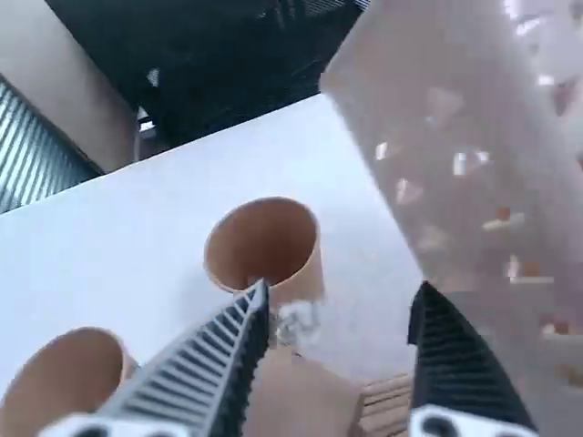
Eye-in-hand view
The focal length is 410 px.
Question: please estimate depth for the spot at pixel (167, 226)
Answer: That's 41.6 cm.

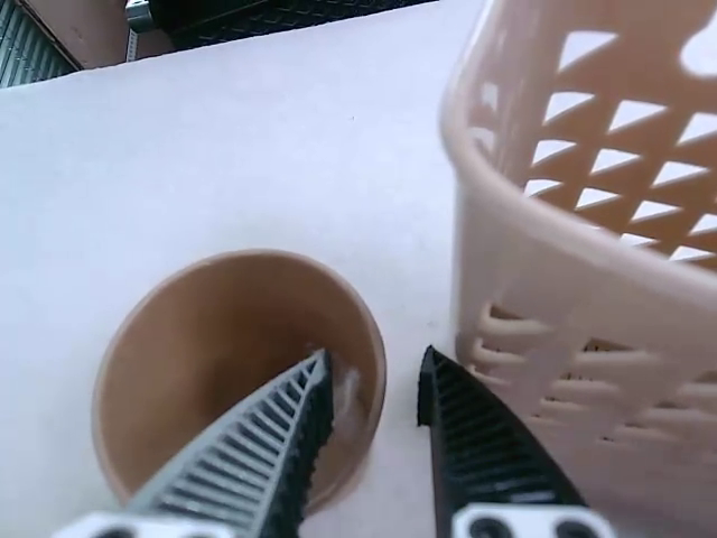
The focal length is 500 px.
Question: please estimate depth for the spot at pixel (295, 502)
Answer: That's 9.5 cm.

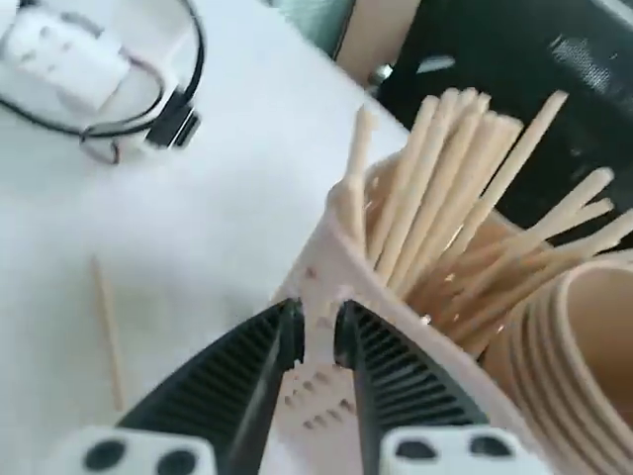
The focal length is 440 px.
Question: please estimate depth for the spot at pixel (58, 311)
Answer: That's 24.7 cm.

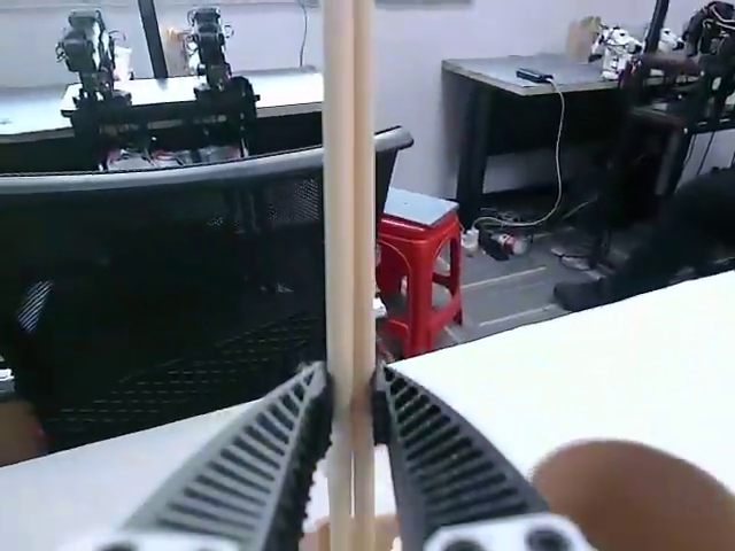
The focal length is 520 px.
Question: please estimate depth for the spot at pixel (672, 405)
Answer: That's 46.1 cm.

